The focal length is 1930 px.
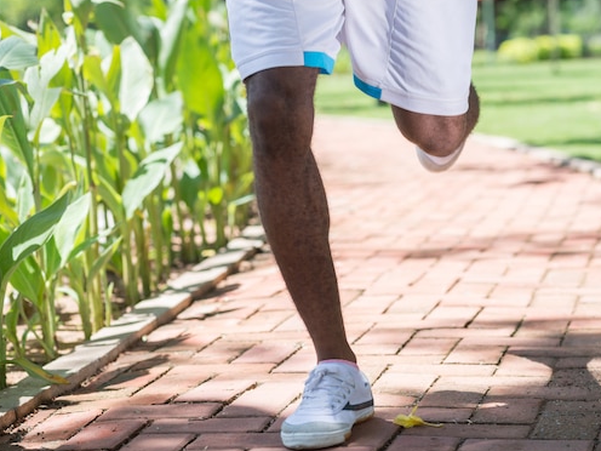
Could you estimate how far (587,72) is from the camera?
4219 cm

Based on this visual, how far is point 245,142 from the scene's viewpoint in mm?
10709

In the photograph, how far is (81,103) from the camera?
680cm

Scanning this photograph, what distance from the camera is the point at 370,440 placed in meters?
4.29

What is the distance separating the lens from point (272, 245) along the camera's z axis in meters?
4.42

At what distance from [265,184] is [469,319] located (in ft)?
6.58

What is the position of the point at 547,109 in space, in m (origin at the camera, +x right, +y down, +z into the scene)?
(2.92, -1.37, 22.84)

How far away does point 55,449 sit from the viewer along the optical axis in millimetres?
4436

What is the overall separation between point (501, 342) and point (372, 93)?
1023 millimetres

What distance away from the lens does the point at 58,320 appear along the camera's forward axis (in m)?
6.96

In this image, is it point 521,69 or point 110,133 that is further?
point 521,69

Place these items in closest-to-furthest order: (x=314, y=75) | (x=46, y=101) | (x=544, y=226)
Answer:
1. (x=314, y=75)
2. (x=46, y=101)
3. (x=544, y=226)

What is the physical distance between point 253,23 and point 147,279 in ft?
10.2

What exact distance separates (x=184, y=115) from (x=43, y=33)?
2230 mm

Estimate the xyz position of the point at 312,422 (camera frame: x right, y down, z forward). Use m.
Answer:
(0.03, 0.43, 4.23)

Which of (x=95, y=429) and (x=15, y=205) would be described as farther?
(x=15, y=205)

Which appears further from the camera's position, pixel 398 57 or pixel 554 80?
pixel 554 80

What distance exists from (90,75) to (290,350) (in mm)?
1391

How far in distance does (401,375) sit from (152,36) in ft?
10.3

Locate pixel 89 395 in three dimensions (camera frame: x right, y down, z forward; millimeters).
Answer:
(-574, 462, 5225)

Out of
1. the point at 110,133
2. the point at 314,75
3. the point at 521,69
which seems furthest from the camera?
the point at 521,69

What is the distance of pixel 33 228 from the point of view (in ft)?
16.0

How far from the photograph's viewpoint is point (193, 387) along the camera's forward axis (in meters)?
5.20
